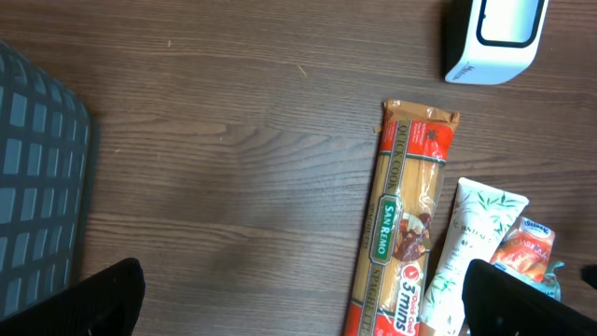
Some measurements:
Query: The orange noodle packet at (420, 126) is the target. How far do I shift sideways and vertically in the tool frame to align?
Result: right 14.2 cm and down 4.0 cm
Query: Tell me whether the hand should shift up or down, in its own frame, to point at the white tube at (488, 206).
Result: down
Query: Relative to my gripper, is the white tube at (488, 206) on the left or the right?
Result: right
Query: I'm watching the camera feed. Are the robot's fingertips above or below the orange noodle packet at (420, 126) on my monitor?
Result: below
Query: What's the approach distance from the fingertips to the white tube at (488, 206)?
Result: 22.8 cm
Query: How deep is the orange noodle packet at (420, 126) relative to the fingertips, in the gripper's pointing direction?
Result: 27.3 cm
